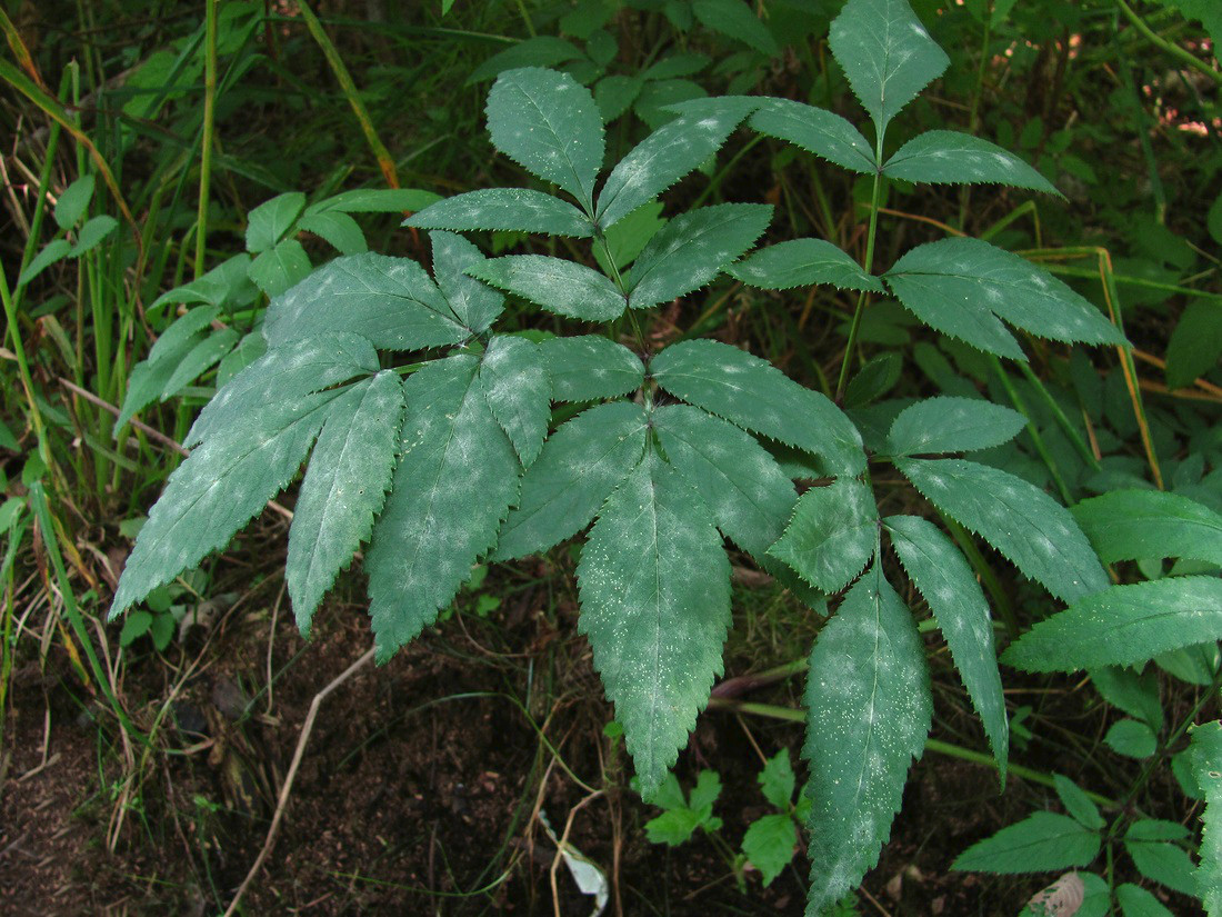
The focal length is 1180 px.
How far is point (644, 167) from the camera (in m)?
0.38
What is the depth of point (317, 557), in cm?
32.2
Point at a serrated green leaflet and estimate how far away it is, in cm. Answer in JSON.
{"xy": [655, 611], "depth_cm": 30.7}
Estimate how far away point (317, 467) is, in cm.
33.4
